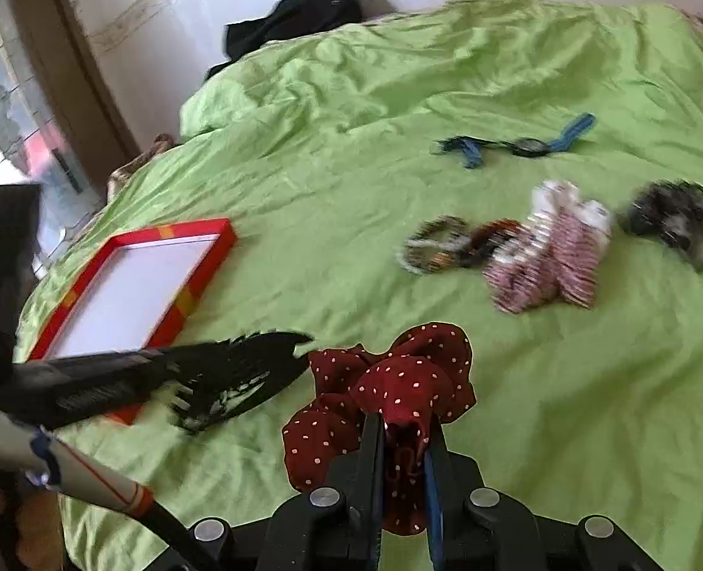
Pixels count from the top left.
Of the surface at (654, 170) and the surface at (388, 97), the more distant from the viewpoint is the surface at (388, 97).
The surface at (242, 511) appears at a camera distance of 19.7 centimetres.
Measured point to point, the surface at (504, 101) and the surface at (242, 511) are 56.5 centimetres apart.
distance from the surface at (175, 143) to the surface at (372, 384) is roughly 102.8 centimetres
